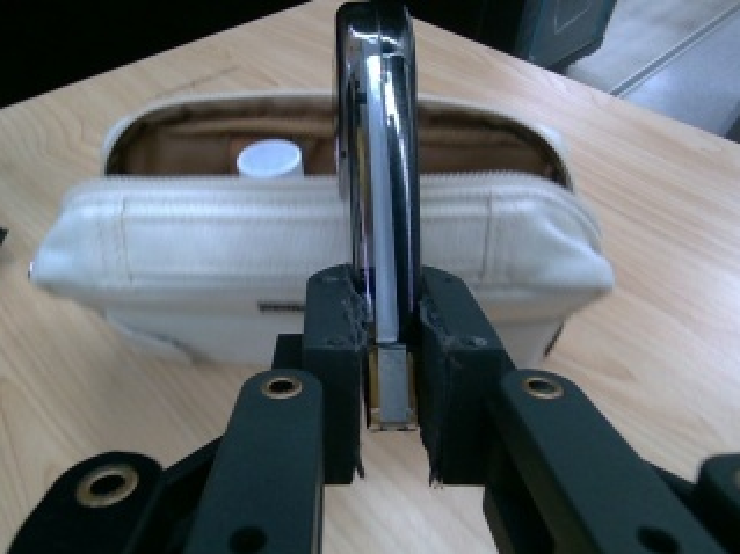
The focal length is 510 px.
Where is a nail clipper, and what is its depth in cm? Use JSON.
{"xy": [376, 175], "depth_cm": 9.5}
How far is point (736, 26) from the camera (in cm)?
200.0
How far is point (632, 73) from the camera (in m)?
1.759
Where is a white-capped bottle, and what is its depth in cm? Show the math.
Location: (270, 161)
Edge pixels: (237, 158), (300, 158)
Size in pixels = 300 − 237 = 63 px
Physical size ≈ 2.5 cm
Distance from the camera = focal length × physical size ÷ size in pixels = 510 × 2.5 ÷ 63 = 20.2 cm
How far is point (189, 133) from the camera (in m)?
0.211
